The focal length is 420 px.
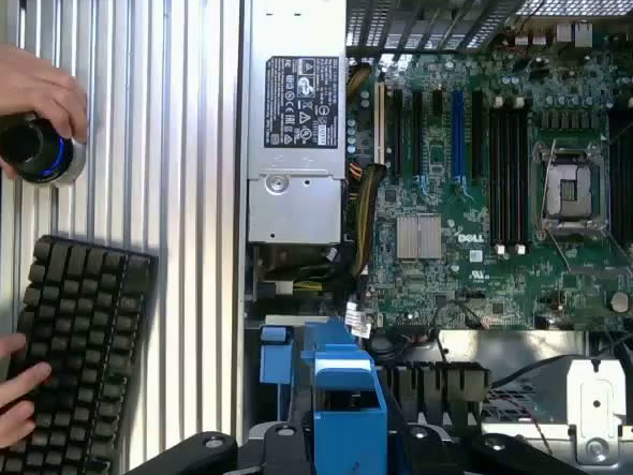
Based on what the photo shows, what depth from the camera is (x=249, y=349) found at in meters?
0.30

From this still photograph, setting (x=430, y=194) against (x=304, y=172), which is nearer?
(x=304, y=172)

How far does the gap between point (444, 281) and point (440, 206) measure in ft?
0.25

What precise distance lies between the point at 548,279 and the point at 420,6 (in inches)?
11.33

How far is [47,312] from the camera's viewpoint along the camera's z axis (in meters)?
0.41

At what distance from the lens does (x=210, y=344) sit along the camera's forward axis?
451 millimetres

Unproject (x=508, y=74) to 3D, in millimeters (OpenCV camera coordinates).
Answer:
(196, -167, 431)

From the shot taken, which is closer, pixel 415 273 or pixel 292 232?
pixel 292 232

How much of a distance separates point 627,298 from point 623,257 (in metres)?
0.04

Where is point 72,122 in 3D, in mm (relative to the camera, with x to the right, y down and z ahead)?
(-252, -119, 428)

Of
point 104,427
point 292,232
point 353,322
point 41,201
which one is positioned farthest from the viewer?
point 41,201

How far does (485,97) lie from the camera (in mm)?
430

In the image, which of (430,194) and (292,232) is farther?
(430,194)

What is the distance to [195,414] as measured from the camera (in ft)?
1.47

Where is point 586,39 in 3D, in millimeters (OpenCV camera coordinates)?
(261, -192, 407)

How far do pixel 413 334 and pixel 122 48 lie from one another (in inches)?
17.11

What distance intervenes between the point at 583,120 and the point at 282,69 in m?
0.33

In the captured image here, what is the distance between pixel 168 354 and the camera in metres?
0.45

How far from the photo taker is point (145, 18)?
1.495 feet

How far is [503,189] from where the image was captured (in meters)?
0.43

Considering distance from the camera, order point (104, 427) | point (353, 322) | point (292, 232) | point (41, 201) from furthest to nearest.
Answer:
point (41, 201) → point (104, 427) → point (353, 322) → point (292, 232)

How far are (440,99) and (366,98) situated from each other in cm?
7.5

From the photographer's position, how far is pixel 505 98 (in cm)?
42.4
